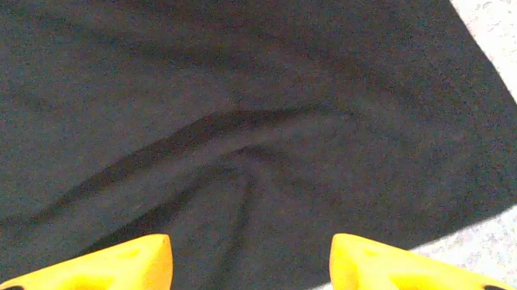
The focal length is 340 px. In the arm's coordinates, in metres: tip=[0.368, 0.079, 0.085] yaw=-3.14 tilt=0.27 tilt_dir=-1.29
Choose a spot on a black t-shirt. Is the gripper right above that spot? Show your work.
Black t-shirt: at (250, 89)
Spot straight below the gripper: (261, 168)
Offset right in the image ≈ -0.005 m
Offset up in the image ≈ 0.037 m
Image right, in the arm's axes = (cos(yaw), sin(yaw)) = (cos(-3.14), sin(-3.14)) = (-1.000, -0.002)
Image up, in the arm's axes = (-sin(yaw), cos(yaw)) = (0.002, -1.000)
Move = offset right × image right + offset up × image up = -0.005 × (-1.000, -0.002) + 0.037 × (0.002, -1.000) = (0.005, -0.037) m
Target = tip + move = (0.368, 0.079) + (0.005, -0.037) = (0.373, 0.042) m
Length of the move = √(0.005² + (-0.037)²) = 0.037 m
Lined up (within 0.02 m)? 0.037 ≥ 0.02, so no
